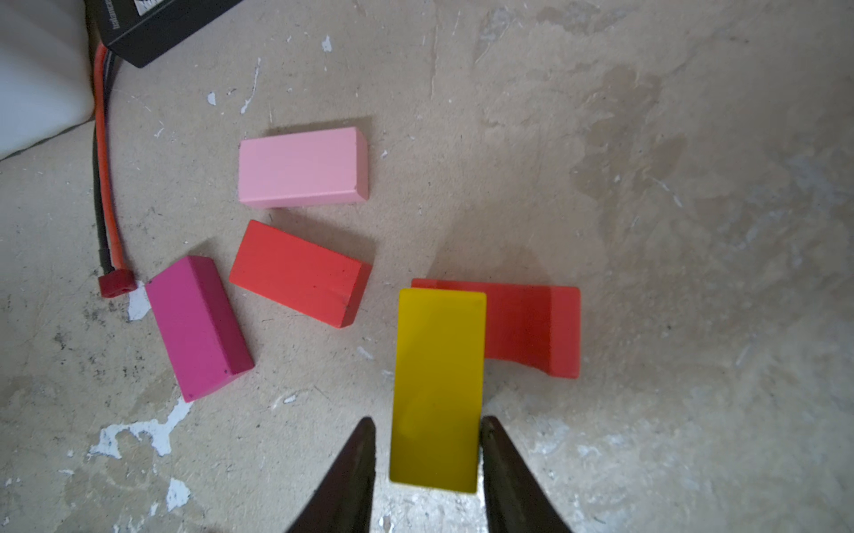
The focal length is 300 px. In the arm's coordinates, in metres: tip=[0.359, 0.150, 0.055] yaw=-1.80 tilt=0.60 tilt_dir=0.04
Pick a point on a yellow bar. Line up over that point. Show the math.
Yellow bar: at (440, 317)
Where the gripper would land: (422, 436)
Error right in the picture ~ 0.006 m
Error up in the picture ~ 0.034 m
Picture right, in the arm's axes = (cos(yaw), sin(yaw)) = (cos(-1.80), sin(-1.80)) = (-0.227, -0.974)
Picture up, in the arm's axes = (-sin(yaw), cos(yaw)) = (0.974, -0.227)
Move = error right * picture right + error up * picture up = 0.006 * (-0.227, -0.974) + 0.034 * (0.974, -0.227) = (0.032, -0.014) m
Target = tip + move = (0.359, 0.150) + (0.032, -0.014) = (0.391, 0.136) m
Length of the move = sqrt(0.032**2 + (-0.014)**2) = 0.035 m
Lined up before moving (within 0.02 m)? 0.035 >= 0.02, so no
